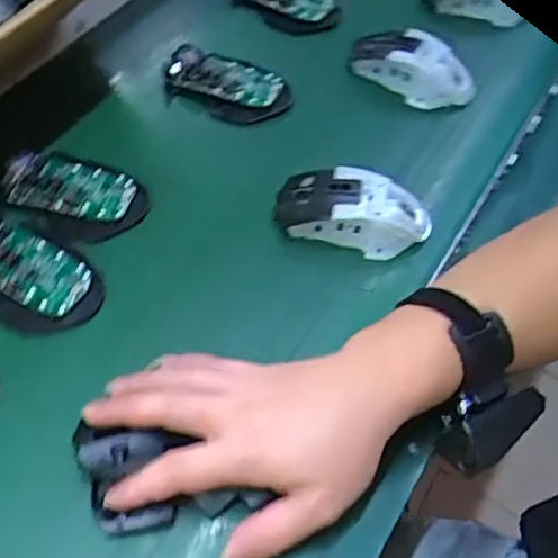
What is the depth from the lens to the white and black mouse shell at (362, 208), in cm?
52.4
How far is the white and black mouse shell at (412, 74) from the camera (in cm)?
62.0
